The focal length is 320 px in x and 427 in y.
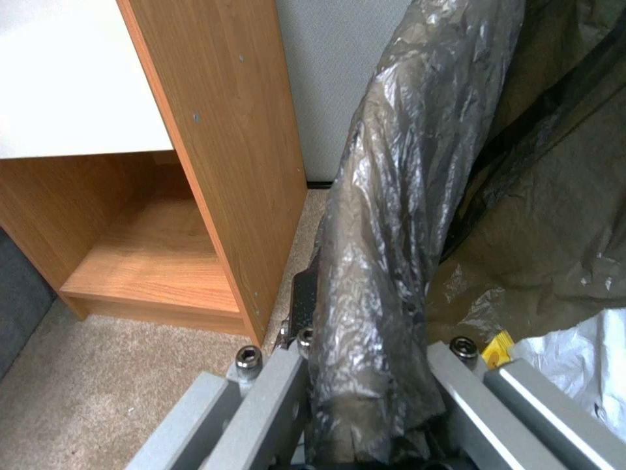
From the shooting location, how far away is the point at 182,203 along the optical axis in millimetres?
611

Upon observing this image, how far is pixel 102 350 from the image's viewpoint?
51.0 centimetres

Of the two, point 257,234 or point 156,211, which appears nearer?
point 257,234

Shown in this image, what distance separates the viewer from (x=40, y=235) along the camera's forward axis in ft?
1.642

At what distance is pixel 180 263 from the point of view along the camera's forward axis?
0.518 metres

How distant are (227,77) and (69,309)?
0.462 m

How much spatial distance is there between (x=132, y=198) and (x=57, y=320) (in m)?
0.209

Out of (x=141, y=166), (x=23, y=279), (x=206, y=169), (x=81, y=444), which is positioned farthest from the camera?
(x=141, y=166)

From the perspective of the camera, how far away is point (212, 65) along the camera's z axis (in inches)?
13.35

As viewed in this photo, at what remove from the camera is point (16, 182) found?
46.9 cm

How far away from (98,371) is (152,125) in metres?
0.348

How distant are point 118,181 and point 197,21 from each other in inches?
16.36

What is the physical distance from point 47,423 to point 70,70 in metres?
0.383

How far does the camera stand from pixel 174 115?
0.289m

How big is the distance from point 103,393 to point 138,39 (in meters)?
0.398

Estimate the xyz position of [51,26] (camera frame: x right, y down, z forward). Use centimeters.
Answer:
(-22.5, -13.8, 27.4)

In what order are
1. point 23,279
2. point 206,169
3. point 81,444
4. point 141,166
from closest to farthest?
point 206,169, point 81,444, point 23,279, point 141,166

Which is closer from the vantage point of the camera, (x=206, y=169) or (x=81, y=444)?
(x=206, y=169)

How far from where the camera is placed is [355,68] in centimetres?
45.5

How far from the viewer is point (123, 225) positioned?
600 millimetres

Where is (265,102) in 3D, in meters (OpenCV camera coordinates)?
(-0.067, -0.146, 0.453)

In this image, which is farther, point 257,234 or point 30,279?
point 30,279

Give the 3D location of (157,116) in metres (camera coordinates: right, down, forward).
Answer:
(-0.144, -0.086, 0.297)
